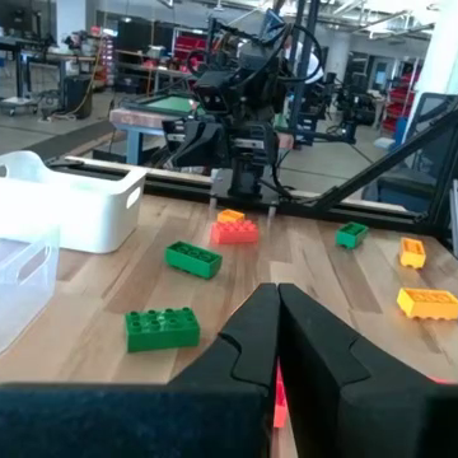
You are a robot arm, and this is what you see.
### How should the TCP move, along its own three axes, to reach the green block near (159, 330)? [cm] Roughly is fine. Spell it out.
left by nine centimetres / down by fifteen centimetres / forward by twenty-one centimetres

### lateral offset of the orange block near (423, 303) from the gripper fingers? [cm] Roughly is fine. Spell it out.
right by nineteen centimetres

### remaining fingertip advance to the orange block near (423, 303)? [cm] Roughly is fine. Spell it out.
thirty-two centimetres

